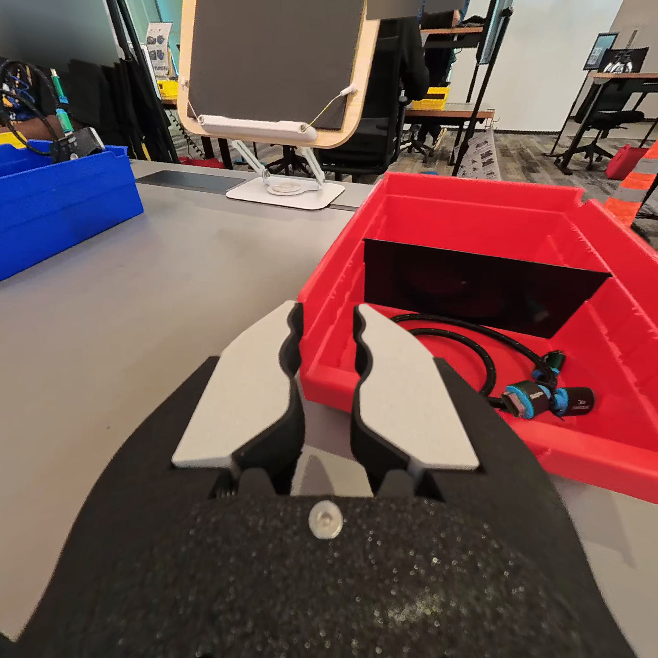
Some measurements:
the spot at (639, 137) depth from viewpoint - 400.5 cm
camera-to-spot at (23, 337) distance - 27.3 cm
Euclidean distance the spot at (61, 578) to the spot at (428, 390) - 8.4 cm
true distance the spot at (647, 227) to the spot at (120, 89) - 345.5 cm
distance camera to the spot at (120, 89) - 113.4 cm
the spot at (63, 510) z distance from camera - 16.5 cm
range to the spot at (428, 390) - 8.1 cm
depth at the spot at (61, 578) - 4.5 cm
